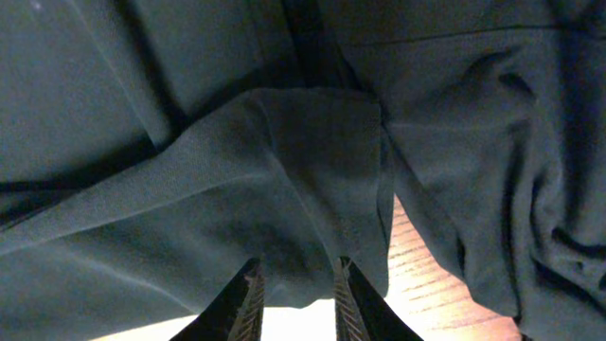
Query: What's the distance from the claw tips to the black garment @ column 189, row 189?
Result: 67 millimetres
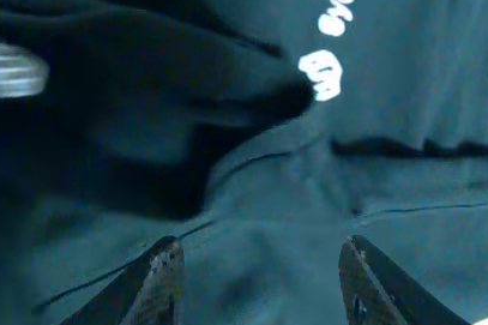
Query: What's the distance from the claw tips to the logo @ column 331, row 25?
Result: 127 millimetres
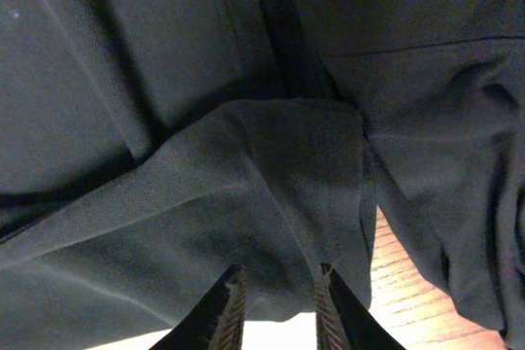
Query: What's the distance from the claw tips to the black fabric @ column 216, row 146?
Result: 59 millimetres
